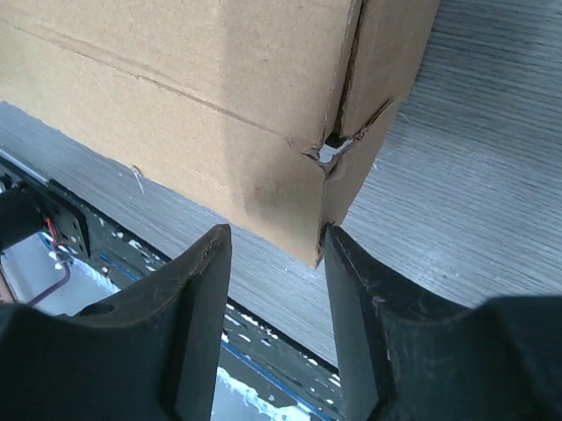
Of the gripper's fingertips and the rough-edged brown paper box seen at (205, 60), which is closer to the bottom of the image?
The gripper's fingertips are closer to the bottom edge than the rough-edged brown paper box seen at (205, 60).

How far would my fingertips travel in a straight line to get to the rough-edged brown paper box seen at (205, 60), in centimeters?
6 cm in a straight line.

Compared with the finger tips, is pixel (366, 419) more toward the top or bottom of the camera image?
Pixel (366, 419) is nearer the bottom of the camera image than the finger tips.

